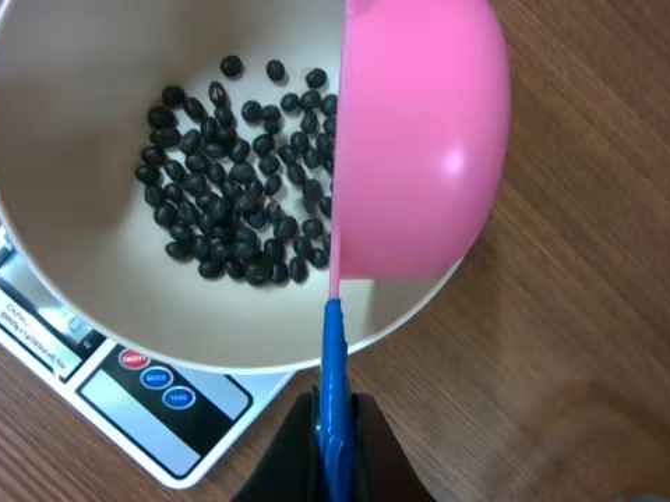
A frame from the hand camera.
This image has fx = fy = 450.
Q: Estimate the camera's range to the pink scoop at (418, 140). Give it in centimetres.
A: About 9.1 cm
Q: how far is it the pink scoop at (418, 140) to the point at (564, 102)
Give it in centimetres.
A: About 22.8 cm
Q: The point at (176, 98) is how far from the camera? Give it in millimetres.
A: About 204 mm
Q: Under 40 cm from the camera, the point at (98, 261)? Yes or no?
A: Yes
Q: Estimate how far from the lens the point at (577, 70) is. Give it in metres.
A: About 0.273 m
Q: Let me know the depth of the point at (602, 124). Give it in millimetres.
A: About 273 mm
